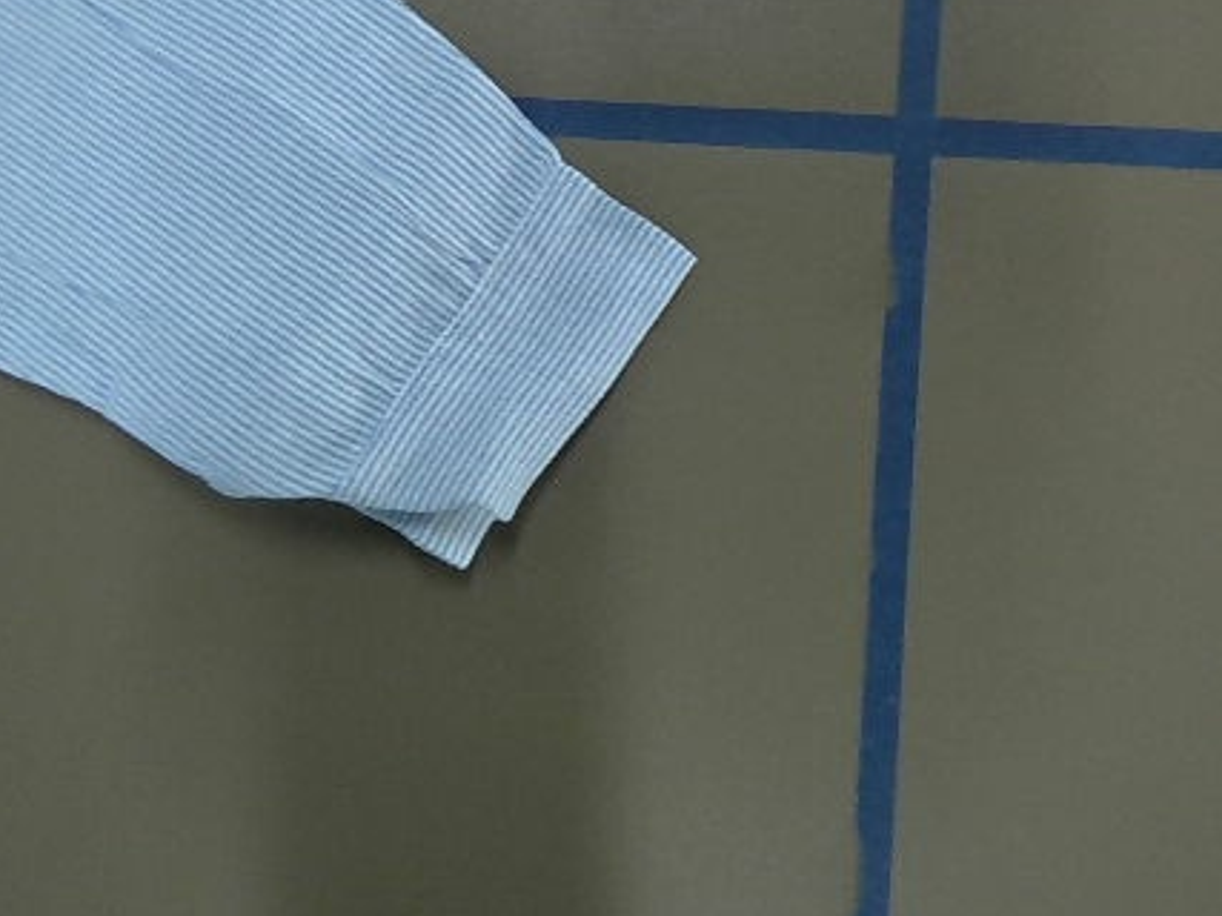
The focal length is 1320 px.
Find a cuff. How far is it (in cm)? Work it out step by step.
Position in the image: (585, 276)
Edges: (406, 534), (629, 212)
Apparent size = sqrt((629 - 406)^2 + (534 - 212)^2) = 392 px
Physical size: about 10.2 cm
Depth = focal length * physical size / apparent size = 1320 * 10.2 / 392 = 34.3 cm
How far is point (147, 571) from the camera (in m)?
0.353
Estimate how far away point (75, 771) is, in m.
0.352
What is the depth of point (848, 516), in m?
0.345
